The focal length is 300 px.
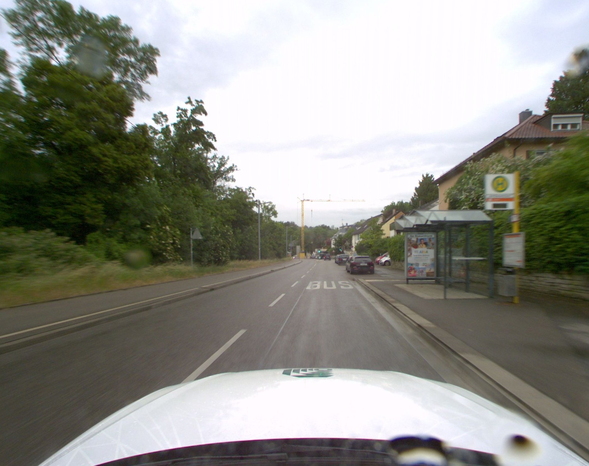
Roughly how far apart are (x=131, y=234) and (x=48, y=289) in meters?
7.47

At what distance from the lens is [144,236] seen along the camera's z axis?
17781mm

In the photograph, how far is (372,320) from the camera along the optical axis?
679 cm

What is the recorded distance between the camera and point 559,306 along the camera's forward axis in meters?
7.27

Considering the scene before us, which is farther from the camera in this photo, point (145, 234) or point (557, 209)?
point (145, 234)

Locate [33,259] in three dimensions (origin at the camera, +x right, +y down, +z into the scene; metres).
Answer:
(-8.77, 0.89, 10.46)

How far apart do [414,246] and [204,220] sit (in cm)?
2052

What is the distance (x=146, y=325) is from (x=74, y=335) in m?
1.26

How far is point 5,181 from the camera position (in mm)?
16774

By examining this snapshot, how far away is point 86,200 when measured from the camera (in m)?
16.3

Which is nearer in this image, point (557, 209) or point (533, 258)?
point (557, 209)

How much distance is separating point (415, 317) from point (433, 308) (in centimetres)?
139

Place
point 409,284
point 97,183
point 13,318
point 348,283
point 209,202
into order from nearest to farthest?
point 13,318 → point 409,284 → point 348,283 → point 97,183 → point 209,202

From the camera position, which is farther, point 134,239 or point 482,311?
point 134,239

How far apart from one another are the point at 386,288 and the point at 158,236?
14.2 metres

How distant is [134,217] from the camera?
17590 mm

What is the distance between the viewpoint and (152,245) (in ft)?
59.3

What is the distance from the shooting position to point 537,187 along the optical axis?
35.1 feet

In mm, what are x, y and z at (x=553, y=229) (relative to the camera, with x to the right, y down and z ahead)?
(7511, -81, 8635)

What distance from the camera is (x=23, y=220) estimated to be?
1574 cm

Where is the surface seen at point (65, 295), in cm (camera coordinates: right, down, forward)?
(-727, 197, 980)

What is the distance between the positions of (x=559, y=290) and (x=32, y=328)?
13035 millimetres

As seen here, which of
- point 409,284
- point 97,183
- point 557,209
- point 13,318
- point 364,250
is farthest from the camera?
point 364,250
